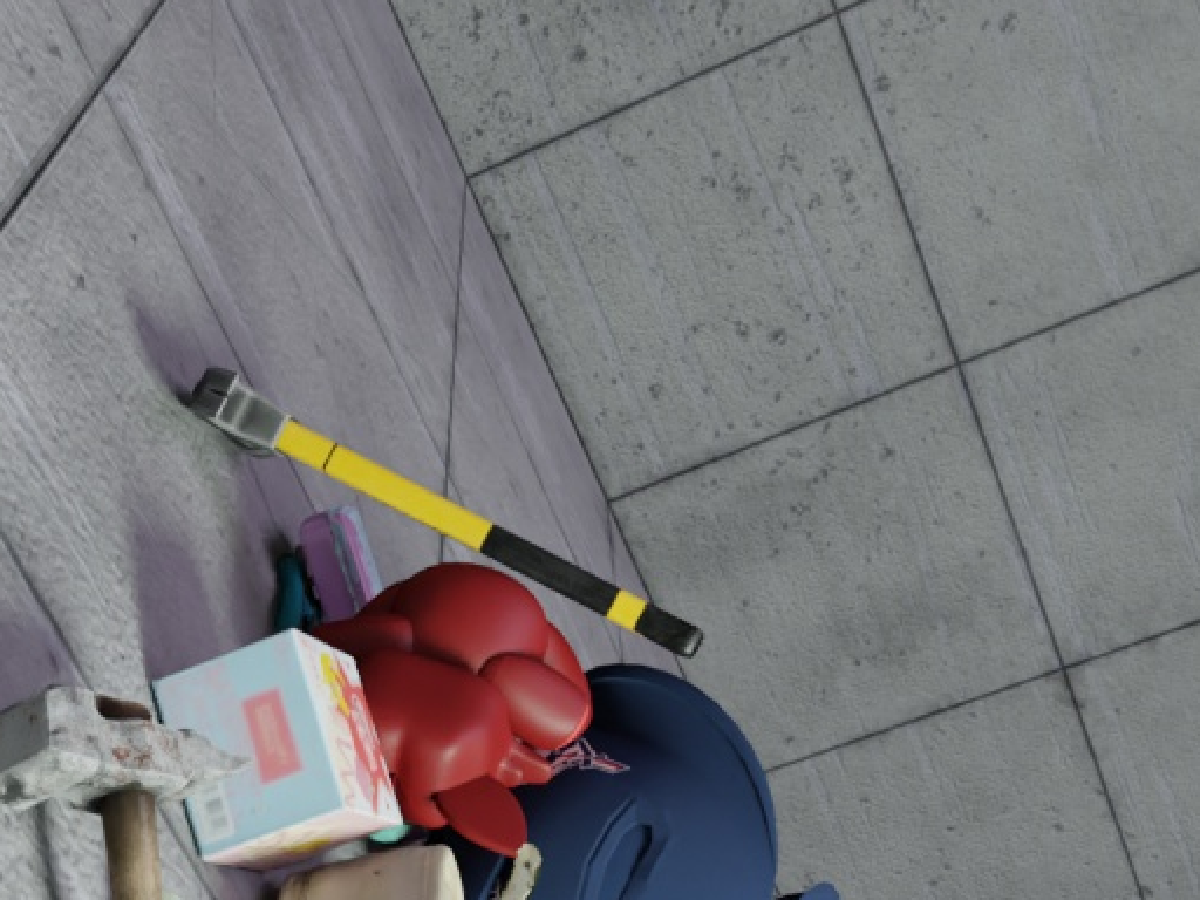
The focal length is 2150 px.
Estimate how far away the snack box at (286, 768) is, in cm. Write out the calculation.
Opposite edges: (242, 646), (307, 856)
True size across the line of sight ≈ 10.7 cm
Size in pixels = √((307 − 242)² + (856 − 646)²) = 220 px
Distance = focal length × true size / size in pixels = 2150 × 10.7 / 220 = 104.6 cm
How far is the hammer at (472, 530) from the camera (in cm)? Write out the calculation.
Opposite edges: (193, 385), (692, 657)
True size across the line of sight ≈ 32.0 cm
Size in pixels = √((692 − 193)² + (657 − 385)²) = 568 px
Distance = focal length × true size / size in pixels = 2150 × 32.0 / 568 = 121.1 cm
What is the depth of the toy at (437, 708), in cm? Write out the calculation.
Opposite edges: (400, 581), (524, 843)
True size across the line of sight ≈ 15.8 cm
Size in pixels = √((524 − 400)² + (843 − 581)²) = 290 px
Distance = focal length × true size / size in pixels = 2150 × 15.8 / 290 = 117.1 cm
